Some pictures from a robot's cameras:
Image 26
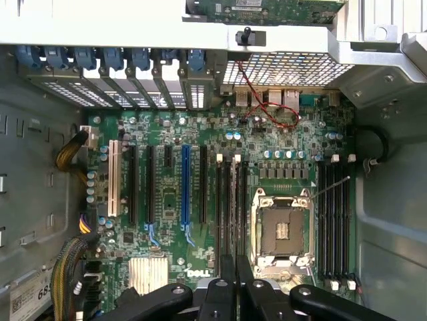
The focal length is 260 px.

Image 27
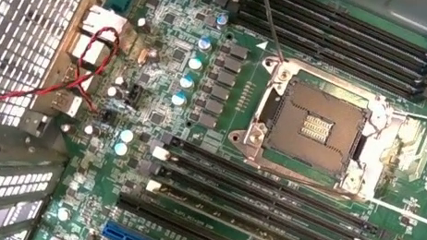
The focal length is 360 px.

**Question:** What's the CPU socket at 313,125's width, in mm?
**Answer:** 66 mm, roughly.

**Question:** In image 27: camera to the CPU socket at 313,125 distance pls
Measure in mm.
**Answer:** 247 mm or so.

